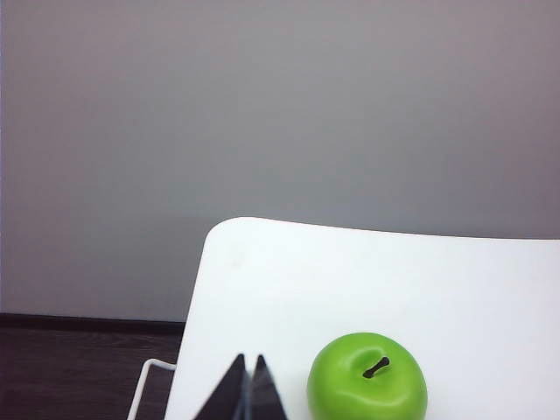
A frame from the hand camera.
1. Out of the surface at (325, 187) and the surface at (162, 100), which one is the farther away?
surface at (325, 187)
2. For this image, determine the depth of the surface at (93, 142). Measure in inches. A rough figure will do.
31
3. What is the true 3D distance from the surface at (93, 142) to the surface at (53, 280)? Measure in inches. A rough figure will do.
17
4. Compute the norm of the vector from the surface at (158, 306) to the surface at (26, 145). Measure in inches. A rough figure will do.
20
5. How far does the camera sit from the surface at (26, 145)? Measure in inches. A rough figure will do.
31
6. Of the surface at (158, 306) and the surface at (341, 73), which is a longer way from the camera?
surface at (158, 306)
